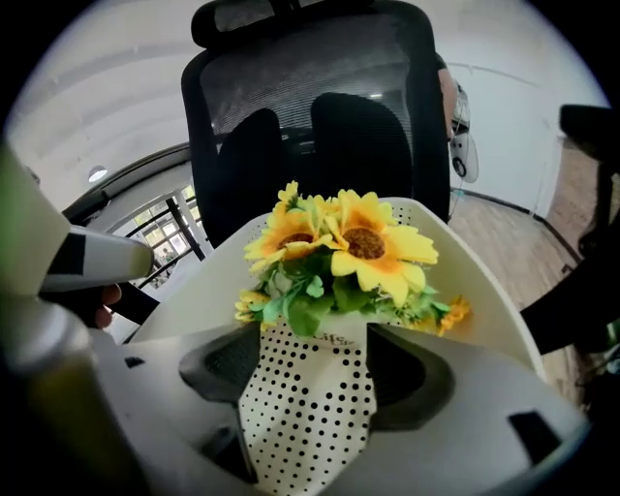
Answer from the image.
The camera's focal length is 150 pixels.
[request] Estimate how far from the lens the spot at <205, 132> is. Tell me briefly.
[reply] Approximately 8.0 in.
